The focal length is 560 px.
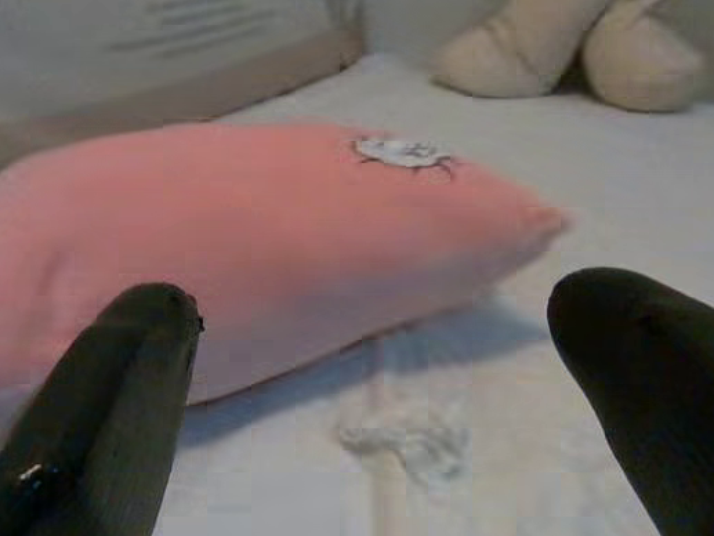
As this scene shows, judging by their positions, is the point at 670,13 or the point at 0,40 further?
the point at 670,13

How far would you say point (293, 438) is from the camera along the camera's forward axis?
0.346 m

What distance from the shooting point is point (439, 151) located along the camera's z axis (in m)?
0.415

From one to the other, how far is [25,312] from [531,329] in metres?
0.352

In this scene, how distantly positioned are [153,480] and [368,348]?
33.7 cm

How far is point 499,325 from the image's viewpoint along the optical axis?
45.3 centimetres

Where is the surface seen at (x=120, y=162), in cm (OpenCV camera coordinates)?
(-14.6, -6.5, 34.4)

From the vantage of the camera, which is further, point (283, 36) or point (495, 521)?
point (283, 36)

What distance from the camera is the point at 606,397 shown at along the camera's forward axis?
0.091 metres

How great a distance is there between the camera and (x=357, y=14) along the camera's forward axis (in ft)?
4.141

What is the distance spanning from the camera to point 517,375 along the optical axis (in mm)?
404

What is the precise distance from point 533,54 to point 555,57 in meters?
0.042

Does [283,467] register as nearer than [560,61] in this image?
Yes

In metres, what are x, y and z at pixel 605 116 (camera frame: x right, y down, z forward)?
(0.421, -0.257, 0.968)

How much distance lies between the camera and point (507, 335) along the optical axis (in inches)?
17.45

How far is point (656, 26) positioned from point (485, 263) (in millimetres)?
850

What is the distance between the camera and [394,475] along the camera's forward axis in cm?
32.5
